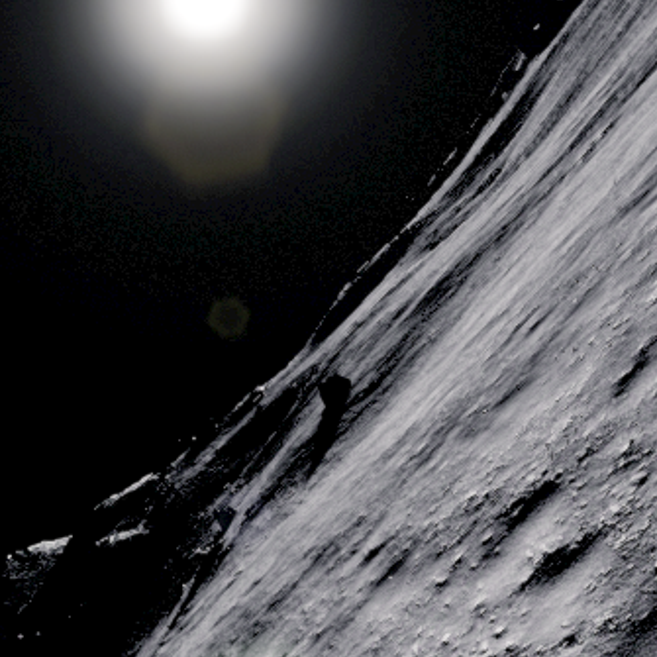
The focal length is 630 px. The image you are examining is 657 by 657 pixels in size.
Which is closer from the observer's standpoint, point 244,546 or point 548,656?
point 548,656

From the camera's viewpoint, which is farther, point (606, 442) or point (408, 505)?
point (408, 505)

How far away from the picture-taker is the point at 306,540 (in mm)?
12998

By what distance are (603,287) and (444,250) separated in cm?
3238

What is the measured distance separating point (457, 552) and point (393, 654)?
3.60 ft

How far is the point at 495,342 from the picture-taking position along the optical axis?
39.0 ft

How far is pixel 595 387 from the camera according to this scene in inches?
238

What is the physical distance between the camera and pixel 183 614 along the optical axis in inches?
946

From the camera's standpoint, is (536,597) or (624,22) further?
(624,22)

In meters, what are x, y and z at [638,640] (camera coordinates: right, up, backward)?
(1.47, -1.52, -3.11)

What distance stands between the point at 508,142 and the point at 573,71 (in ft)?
48.6

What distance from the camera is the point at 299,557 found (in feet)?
40.0

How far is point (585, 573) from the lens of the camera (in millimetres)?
3887

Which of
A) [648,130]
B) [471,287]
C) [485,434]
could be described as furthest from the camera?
[471,287]

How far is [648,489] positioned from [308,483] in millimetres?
17747

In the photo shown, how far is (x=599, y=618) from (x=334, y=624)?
14.2 ft

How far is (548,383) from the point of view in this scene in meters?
7.27

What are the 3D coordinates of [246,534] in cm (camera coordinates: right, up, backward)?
(-341, -851, -2472)

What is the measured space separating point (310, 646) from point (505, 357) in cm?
508

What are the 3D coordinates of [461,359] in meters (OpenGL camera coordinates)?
(2.80, -0.78, -14.25)

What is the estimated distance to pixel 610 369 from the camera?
19.9 feet

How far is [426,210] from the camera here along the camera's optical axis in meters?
78.1

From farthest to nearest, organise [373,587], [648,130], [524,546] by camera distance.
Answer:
[648,130]
[373,587]
[524,546]
